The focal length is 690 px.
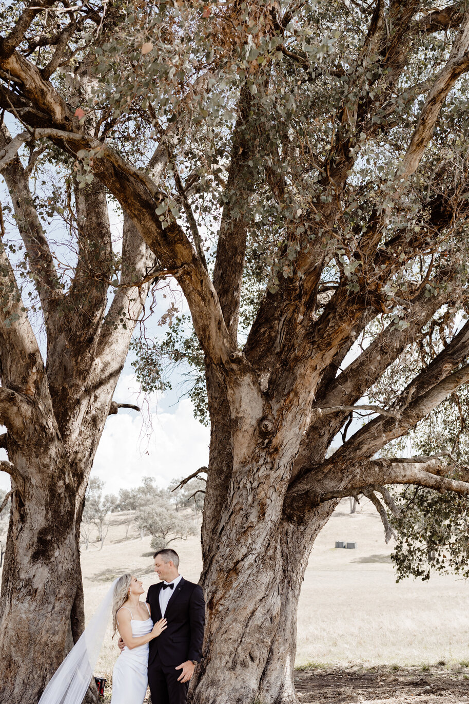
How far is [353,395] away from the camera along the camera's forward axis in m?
10.4

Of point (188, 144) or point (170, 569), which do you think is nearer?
point (170, 569)

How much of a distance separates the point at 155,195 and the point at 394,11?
4237 mm

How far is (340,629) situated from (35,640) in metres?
14.0

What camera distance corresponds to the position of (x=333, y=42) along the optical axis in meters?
7.90

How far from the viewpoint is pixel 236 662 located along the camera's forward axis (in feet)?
26.2

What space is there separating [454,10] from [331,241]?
431 cm

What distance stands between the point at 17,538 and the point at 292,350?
454cm

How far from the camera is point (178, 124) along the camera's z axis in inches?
296

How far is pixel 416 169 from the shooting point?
28.6 feet

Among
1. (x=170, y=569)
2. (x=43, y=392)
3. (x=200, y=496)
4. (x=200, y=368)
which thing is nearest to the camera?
(x=170, y=569)

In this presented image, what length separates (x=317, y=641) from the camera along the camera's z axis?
19.2 m

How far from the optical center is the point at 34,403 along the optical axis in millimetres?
9208

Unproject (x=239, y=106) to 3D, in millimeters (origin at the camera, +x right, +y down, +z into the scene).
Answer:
(65, -3011, 8578)

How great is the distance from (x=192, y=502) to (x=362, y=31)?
208ft

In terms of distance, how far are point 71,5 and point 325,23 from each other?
342cm

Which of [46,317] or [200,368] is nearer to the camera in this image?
[46,317]

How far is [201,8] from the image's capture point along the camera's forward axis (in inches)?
261

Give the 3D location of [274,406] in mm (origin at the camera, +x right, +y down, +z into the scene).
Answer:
(489, 677, 8539)

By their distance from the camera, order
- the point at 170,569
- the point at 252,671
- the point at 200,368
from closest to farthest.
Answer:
the point at 170,569 → the point at 252,671 → the point at 200,368

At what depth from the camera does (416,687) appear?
11.7m

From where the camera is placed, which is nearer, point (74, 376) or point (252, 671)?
point (252, 671)

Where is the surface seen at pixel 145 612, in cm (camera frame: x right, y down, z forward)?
(-82, 240, 636)
